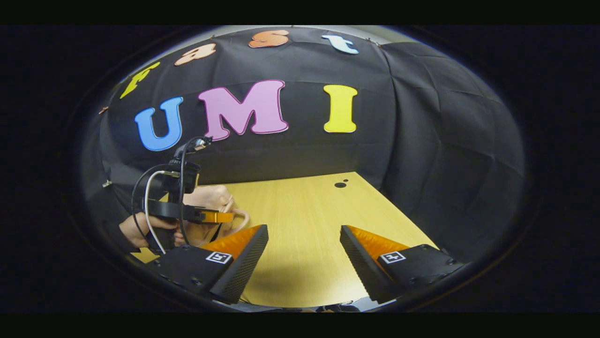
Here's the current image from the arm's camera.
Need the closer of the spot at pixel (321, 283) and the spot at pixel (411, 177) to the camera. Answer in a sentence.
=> That's the spot at pixel (321, 283).
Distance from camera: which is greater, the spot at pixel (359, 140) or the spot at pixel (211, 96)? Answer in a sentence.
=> The spot at pixel (359, 140) is the farther one.
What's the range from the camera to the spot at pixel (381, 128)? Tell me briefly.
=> Looks like 71.9 centimetres.
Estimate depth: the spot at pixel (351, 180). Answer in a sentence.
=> It's roughly 73.3 centimetres from the lens.
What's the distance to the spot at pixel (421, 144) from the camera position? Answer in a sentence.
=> That's 62.4 centimetres.
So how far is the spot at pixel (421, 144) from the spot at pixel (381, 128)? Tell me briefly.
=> Around 26.0 centimetres, point to point.
